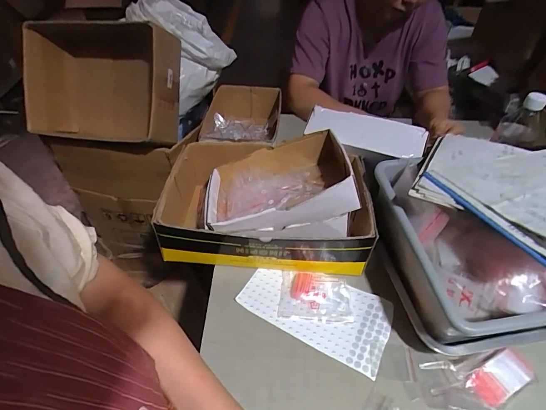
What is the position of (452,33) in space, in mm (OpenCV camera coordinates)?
(729, -695, 1333)

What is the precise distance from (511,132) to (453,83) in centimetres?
49.5

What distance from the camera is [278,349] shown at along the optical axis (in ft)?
1.559

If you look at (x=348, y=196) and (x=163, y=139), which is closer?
(x=348, y=196)

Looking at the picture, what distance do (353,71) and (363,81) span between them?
0.050 metres

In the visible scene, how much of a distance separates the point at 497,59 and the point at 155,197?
112.0cm

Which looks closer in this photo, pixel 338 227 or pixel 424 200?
pixel 424 200

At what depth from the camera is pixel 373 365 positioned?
1.511 feet

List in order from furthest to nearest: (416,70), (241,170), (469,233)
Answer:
(416,70), (241,170), (469,233)

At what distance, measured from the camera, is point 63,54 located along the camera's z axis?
0.802 meters

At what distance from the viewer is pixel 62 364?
188 mm

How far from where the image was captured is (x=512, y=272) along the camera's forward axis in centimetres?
40.9

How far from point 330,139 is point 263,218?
208 mm

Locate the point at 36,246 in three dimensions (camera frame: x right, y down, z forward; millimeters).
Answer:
(-166, 29, 231)

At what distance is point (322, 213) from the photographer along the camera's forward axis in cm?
50.7

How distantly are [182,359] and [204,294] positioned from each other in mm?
648

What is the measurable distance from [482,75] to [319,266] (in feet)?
2.908

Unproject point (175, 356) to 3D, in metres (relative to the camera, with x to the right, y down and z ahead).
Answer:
(-0.107, 0.166, 0.360)

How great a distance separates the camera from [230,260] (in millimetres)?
557

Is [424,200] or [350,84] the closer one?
[424,200]

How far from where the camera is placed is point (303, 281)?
1.783 ft

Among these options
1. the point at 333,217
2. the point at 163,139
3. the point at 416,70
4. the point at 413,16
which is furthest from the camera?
the point at 416,70

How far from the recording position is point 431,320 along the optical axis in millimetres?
463
